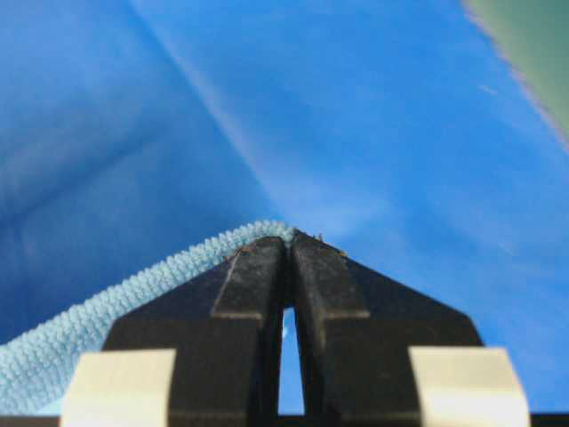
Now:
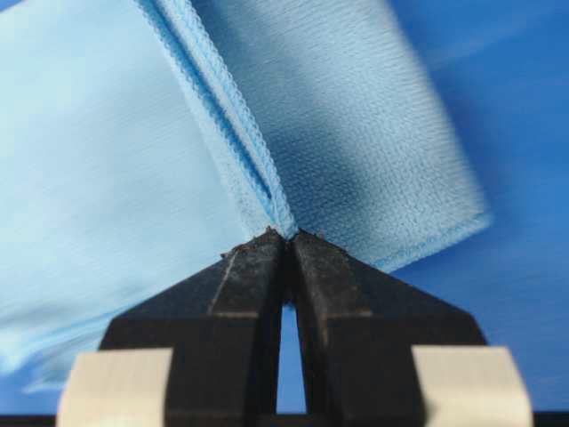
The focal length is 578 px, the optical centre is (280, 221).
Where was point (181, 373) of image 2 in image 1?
on the gripper
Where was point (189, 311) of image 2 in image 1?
on the gripper
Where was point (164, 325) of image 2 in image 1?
on the gripper
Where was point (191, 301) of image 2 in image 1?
on the gripper
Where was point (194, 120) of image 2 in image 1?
out of view
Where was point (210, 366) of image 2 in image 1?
on the gripper
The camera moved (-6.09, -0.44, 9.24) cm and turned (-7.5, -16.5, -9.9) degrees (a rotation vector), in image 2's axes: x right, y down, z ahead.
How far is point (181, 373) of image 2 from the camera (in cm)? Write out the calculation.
Same point in image 1: it moves with the camera, so can't triangulate
Depth ≈ 7.4 cm
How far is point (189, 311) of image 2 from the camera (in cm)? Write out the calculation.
Same point in image 1: it moves with the camera, so can't triangulate
Depth ≈ 9.0 cm
